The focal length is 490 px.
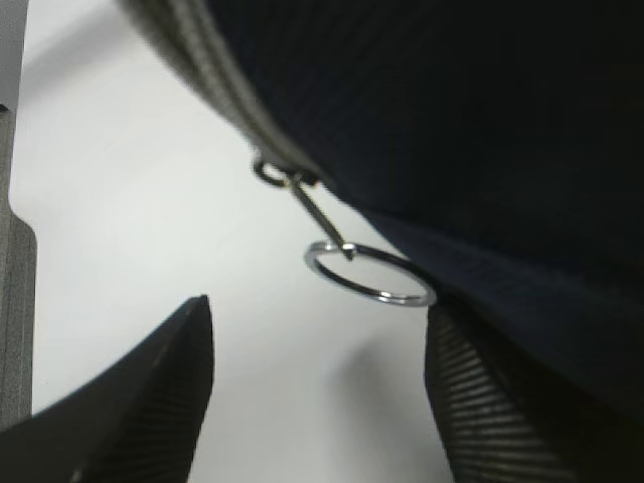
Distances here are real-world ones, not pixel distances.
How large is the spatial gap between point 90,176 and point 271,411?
20.9cm

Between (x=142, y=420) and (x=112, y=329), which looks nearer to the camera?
(x=142, y=420)

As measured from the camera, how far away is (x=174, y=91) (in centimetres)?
32.8

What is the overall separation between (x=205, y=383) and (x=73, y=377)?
146 mm

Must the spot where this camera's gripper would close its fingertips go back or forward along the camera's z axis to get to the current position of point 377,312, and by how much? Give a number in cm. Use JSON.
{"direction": "forward", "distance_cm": 5.9}

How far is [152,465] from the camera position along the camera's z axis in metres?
0.079

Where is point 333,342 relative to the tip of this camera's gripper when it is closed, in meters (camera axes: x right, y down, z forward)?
(0.005, 0.018, 0.059)

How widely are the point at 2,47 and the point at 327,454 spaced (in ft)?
2.041

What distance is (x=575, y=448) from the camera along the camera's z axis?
61mm

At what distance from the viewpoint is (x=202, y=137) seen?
28.6 centimetres

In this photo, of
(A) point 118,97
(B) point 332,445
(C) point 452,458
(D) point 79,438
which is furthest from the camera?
(A) point 118,97

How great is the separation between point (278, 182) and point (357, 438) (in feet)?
0.389

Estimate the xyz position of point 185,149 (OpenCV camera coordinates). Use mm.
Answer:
(-80, -43, 286)

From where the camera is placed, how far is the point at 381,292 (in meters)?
0.181

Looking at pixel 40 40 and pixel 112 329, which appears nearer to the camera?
pixel 112 329

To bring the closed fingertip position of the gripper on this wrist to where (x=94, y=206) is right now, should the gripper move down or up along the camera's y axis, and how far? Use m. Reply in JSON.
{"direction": "up", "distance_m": 0.035}

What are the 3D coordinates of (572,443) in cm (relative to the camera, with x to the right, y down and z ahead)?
(3.1, 2.8, 6.3)

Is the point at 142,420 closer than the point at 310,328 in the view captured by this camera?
Yes

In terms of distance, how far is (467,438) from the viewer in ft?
0.303

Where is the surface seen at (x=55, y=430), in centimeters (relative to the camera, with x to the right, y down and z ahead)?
(-3.6, 2.8, 6.7)

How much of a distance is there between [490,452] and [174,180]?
0.230m

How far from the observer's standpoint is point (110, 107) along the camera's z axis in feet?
1.154

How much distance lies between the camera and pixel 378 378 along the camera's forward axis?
0.166 metres

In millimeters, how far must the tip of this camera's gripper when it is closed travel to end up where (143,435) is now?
53

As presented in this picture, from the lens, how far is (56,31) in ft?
1.580

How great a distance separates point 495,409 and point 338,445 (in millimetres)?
95

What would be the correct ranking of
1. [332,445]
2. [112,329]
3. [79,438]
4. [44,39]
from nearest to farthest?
[79,438], [332,445], [112,329], [44,39]
